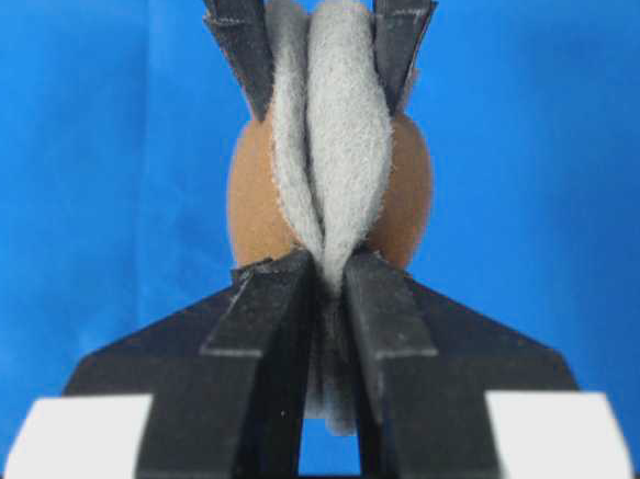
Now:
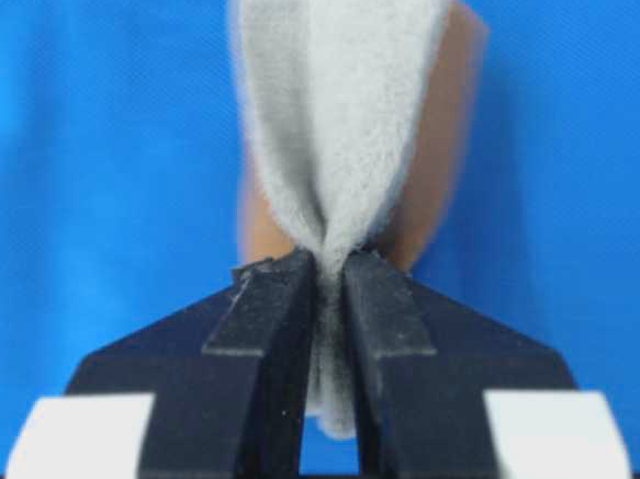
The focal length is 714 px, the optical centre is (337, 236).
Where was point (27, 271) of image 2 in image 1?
hidden
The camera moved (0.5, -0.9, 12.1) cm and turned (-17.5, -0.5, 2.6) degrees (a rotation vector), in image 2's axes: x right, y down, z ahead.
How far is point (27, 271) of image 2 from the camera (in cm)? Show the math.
Same point in image 1: hidden, so can't triangulate
Depth ≈ 19.4 cm
